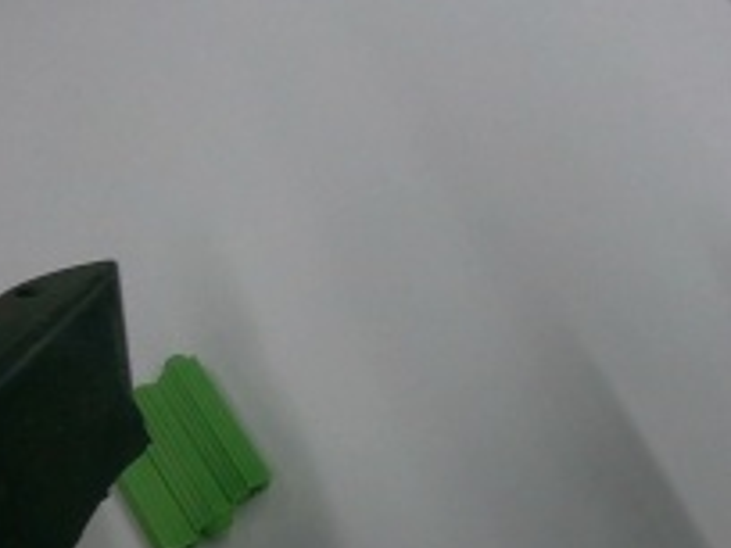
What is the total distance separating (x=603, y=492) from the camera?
12.0cm

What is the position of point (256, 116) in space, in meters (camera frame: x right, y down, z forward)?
(-0.021, -0.031, 0.153)

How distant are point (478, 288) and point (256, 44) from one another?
0.070 m

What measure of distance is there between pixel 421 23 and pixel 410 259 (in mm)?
56

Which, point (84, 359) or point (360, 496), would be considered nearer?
point (84, 359)

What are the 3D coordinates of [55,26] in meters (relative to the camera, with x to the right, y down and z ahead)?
(-0.064, -0.052, 0.164)

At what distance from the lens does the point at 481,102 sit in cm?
15.3

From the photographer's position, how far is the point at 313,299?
0.136 meters

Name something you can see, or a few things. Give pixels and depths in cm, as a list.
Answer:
- small green ribbed block (191,456): 12.1 cm

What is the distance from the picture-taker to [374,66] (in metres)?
0.157

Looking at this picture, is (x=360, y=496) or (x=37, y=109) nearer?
(x=360, y=496)

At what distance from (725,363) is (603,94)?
0.058 meters

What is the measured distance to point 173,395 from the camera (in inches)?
4.91

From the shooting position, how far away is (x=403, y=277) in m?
0.137

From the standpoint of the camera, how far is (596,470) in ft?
0.400

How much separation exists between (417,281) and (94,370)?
0.068 metres

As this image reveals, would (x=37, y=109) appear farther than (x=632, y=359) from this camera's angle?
Yes

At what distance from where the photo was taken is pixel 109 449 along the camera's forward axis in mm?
83
